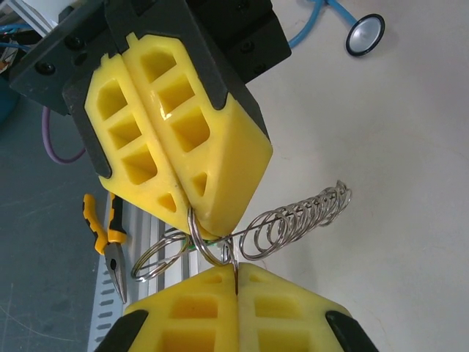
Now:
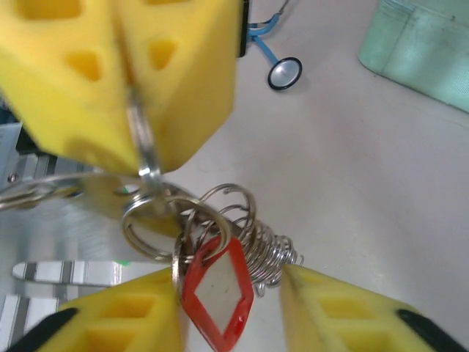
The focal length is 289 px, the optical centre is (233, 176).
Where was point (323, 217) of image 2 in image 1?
[419, 193]
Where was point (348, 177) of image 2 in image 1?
[451, 143]
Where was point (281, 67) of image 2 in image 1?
[360, 29]
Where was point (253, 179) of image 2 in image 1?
[337, 160]
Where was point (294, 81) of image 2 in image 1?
[377, 41]
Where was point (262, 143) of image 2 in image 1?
[344, 120]
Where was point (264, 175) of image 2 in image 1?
[349, 155]
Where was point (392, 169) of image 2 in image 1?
out of view
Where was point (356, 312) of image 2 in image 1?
on the gripper
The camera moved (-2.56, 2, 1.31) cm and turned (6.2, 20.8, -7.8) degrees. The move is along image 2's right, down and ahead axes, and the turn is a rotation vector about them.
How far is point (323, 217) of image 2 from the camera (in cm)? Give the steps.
In image 1: (419, 193)
Lens distortion: small
Corrected for the turn = (419, 193) rotated by (-6.2, -20.8, 7.8) degrees = (291, 236)
Shift in x = 291 − 323 = -32 px
Pixels from centre = 291 − 233 = 58 px
Depth = (focal length × move right − pixels from centre × move ahead) ÷ shift = (289 × (-2.56) − 58 × 1.31) ÷ (-32) = (-739.84 − 75.98) ÷ (-32) = -815.82 ÷ (-32) = 25.5 cm
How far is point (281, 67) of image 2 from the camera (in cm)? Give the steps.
In image 1: (360, 29)
Lens distortion: small
Corrected for the turn = (360, 29) rotated by (-6.2, -20.8, 7.8) degrees = (259, 87)
Shift in x = 259 − 281 = -22 px
Pixels from centre = 259 − 233 = 26 px
Depth = (focal length × move right − pixels from centre × move ahead) ÷ shift = (289 × (-2.56) − 26 × 1.31) ÷ (-22) = (-739.84 − 34.06) ÷ (-22) = -773.9 ÷ (-22) = 35.2 cm
